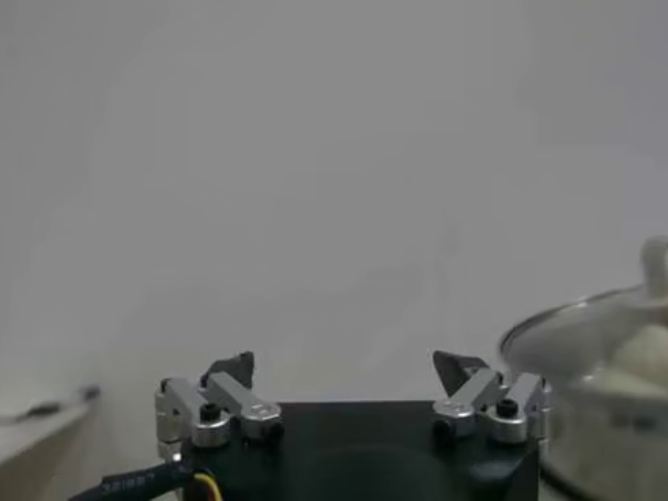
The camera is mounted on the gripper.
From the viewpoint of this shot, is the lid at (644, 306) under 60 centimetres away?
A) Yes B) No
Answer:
A)
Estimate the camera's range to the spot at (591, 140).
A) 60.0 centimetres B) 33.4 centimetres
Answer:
A)
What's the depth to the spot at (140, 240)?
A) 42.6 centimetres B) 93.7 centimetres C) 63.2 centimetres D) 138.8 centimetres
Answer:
C)
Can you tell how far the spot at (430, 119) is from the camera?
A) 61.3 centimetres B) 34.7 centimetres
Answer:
A)
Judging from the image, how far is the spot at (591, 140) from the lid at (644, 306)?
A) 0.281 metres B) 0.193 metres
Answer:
A)
